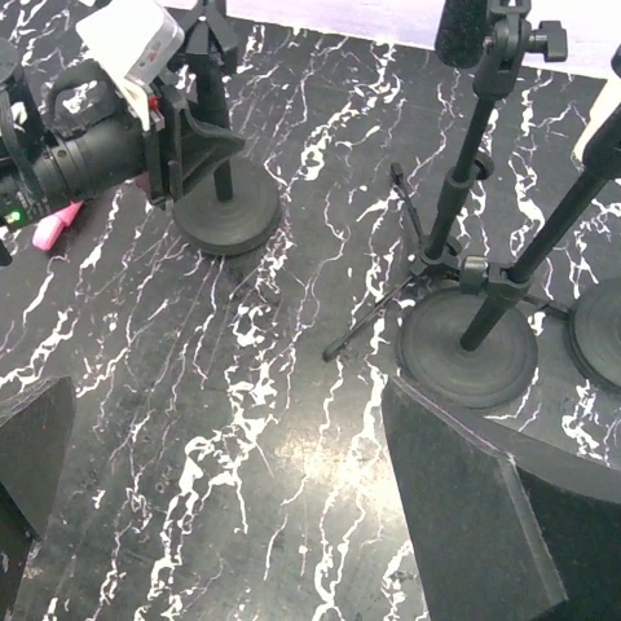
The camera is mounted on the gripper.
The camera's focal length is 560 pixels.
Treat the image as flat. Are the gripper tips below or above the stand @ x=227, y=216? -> Below
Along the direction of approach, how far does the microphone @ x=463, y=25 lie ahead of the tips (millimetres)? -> 294 millimetres
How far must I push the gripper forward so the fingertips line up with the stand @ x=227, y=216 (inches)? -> 14.0 inches
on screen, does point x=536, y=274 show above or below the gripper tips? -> Above
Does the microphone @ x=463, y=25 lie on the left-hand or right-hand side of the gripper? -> Right
